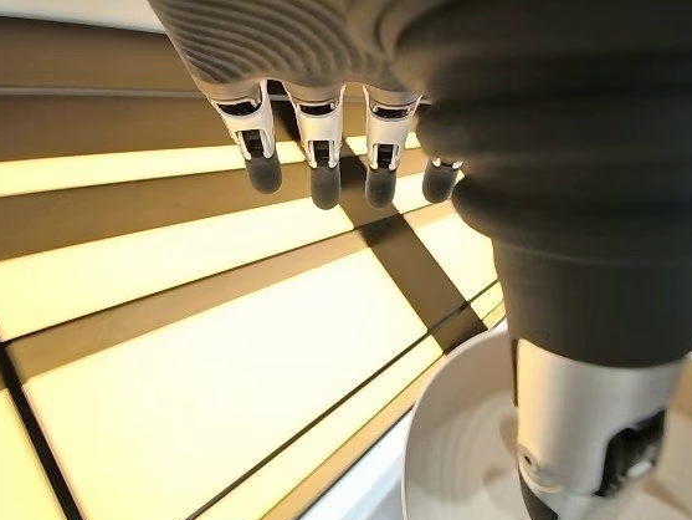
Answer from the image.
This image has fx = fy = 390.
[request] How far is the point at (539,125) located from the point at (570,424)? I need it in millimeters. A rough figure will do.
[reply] approx. 54 mm
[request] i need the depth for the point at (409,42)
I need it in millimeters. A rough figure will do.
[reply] approx. 57 mm
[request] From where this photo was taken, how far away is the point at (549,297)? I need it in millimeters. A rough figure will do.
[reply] approx. 62 mm
